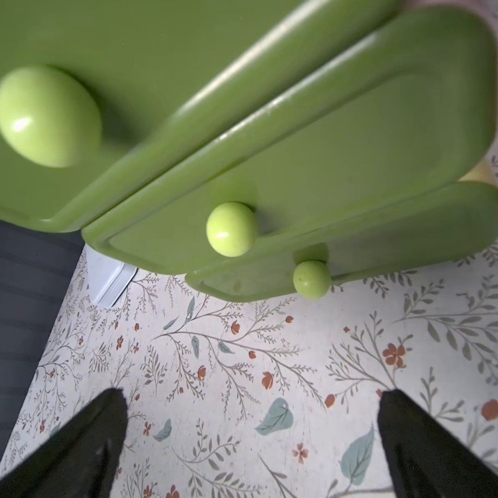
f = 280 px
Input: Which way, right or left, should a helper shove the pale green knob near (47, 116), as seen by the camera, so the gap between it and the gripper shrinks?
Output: right
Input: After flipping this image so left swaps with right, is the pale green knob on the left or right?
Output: right
